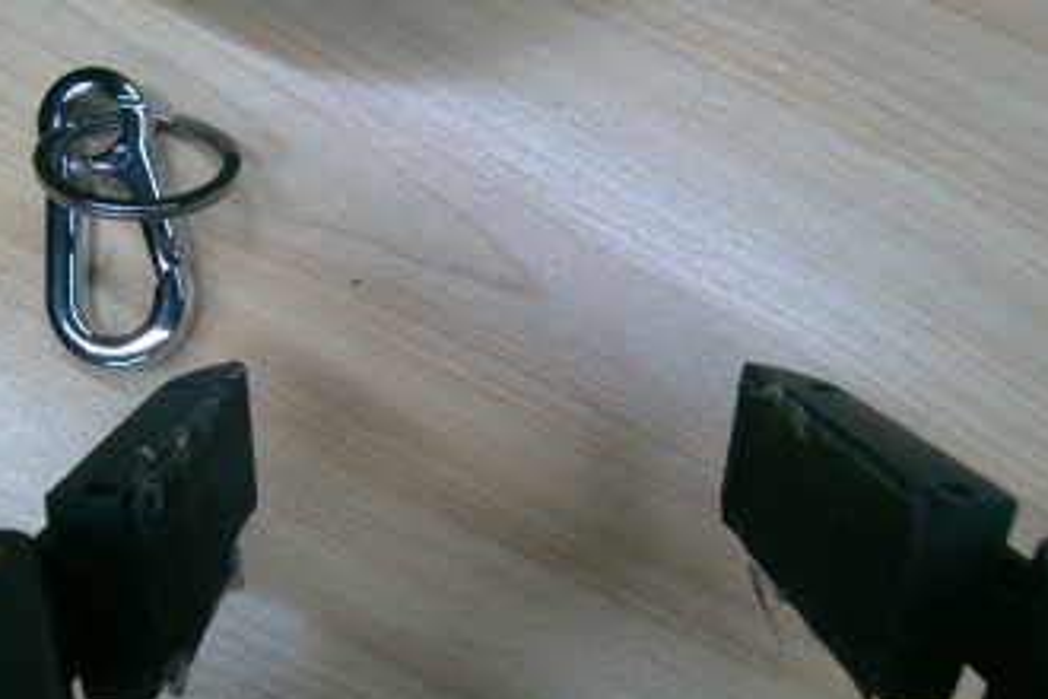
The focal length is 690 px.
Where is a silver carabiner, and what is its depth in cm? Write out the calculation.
Location: (87, 90)
Edge pixels: (68, 347), (149, 109)
Span in pixels = sqrt((149 - 68)^2 + (347 - 109)^2) = 251 px
Actual span ≈ 4.1 cm
Distance = focal length * actual span / span in pixels = 690 * 4.1 / 251 = 11.3 cm
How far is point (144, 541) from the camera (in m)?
0.06
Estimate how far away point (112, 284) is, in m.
0.12
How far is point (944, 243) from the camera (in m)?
0.13
